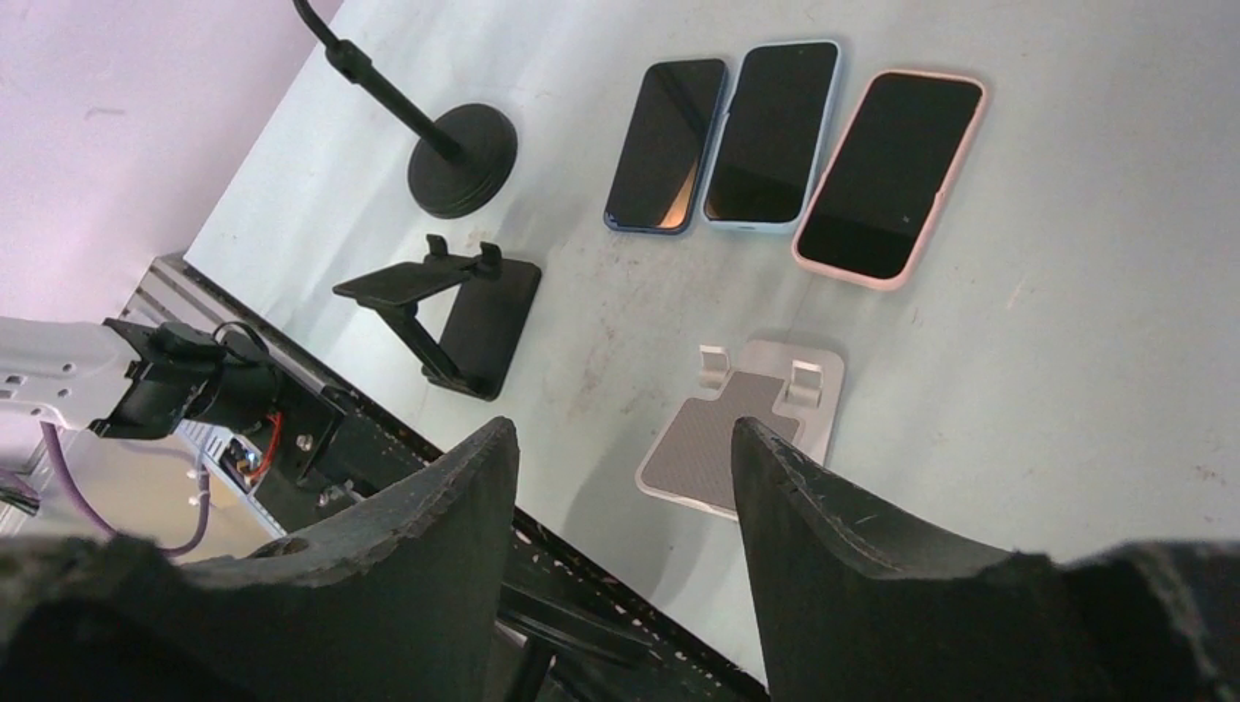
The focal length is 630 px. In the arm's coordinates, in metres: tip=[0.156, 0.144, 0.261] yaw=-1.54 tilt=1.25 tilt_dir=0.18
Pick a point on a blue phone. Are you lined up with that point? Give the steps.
Blue phone: at (660, 167)
Going straight down, the gripper lands at: (807, 511)
Error right in the picture ~ -0.083 m
Error up in the picture ~ 0.257 m
Picture right, in the arm's axes = (cos(yaw), sin(yaw)) = (cos(-1.54), sin(-1.54)) = (0.031, -1.000)
Picture up, in the arm's axes = (-sin(yaw), cos(yaw)) = (1.000, 0.031)
Move = error right * picture right + error up * picture up = -0.083 * (0.031, -1.000) + 0.257 * (1.000, 0.031) = (0.254, 0.091) m
Target = tip + move = (0.156, 0.144) + (0.254, 0.091) = (0.410, 0.235) m
Distance to move = sqrt(0.254**2 + 0.091**2) = 0.270 m
Lined up (within 0.02 m)? 0.270 >= 0.02, so no
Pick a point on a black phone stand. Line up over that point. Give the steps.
Black phone stand: at (467, 359)
Going straight down, the gripper lands at: (807, 511)
Error right in the picture ~ -0.250 m
Error up in the picture ~ 0.127 m
Picture right, in the arm's axes = (cos(yaw), sin(yaw)) = (cos(-1.54), sin(-1.54)) = (0.031, -1.000)
Picture up, in the arm's axes = (-sin(yaw), cos(yaw)) = (1.000, 0.031)
Move = error right * picture right + error up * picture up = -0.250 * (0.031, -1.000) + 0.127 * (1.000, 0.031) = (0.119, 0.254) m
Target = tip + move = (0.156, 0.144) + (0.119, 0.254) = (0.275, 0.398) m
Distance to move = sqrt(0.119**2 + 0.254**2) = 0.280 m
Lined up before moving (within 0.02 m)? 0.280 >= 0.02, so no
